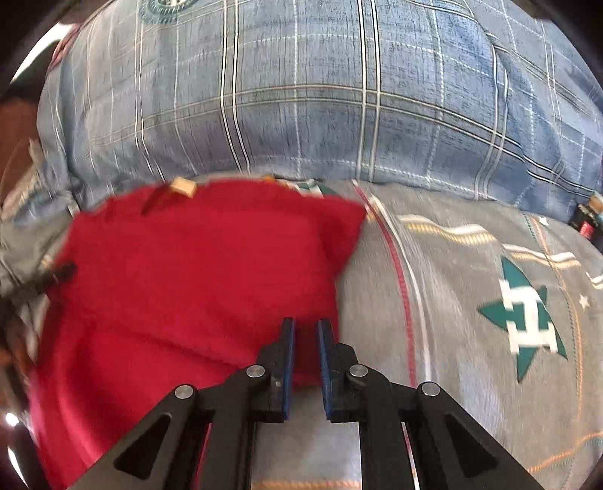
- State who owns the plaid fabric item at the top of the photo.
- The photo can't show who owns it.
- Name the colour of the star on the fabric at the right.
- The star is dark green.
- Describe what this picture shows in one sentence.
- A dark two-fingered gripper reaches toward a bunched red cloth lying on a grey fabric surface with stitched lines and a green star, with a blue plaid fabric bundle behind it.
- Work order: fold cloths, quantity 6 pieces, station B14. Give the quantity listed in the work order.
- 6 pieces
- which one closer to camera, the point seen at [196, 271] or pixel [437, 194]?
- the point seen at [196, 271]
